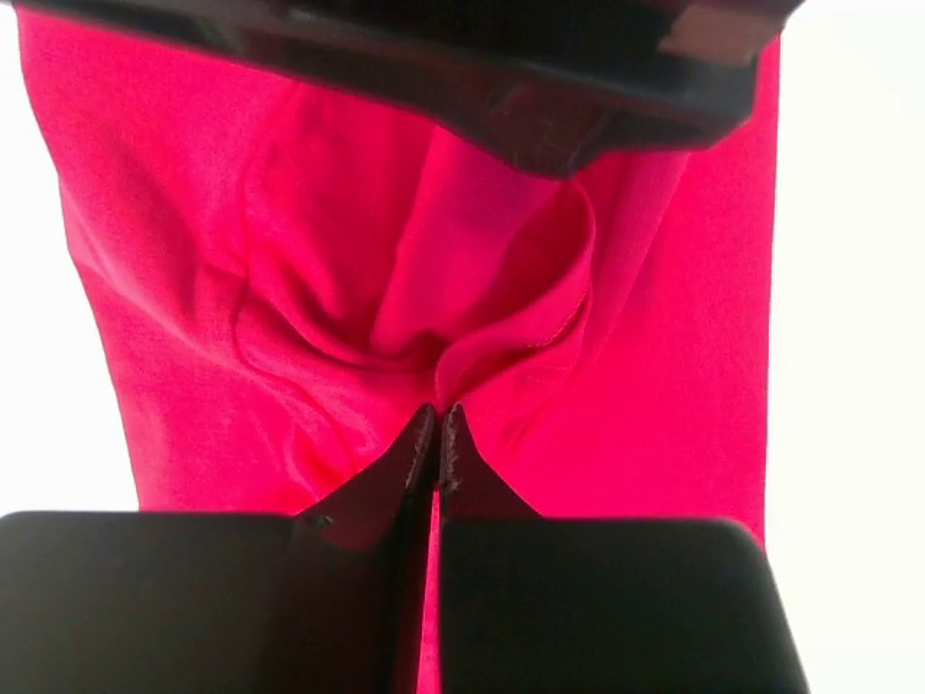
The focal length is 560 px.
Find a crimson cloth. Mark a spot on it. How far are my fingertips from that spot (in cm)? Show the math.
Where the fingertips would meet: pixel (439, 414), depth ~ 14.9 cm
Crimson cloth: pixel (310, 266), depth ~ 15.7 cm
Ahead = object depth - fingertip depth = 15.7 - 14.9 = 0.8 cm
Right of the fingertips ~ -3.7 cm
Down from the fingertips ~ -4.0 cm
Total distance = sqrt(ahead**2 + right**2 + down**2) = sqrt(0.8**2 + (-3.7)**2 + (-4.0)**2) = 5.5 cm
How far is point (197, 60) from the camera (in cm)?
15.1
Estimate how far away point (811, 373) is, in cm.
17.4
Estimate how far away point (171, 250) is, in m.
0.16
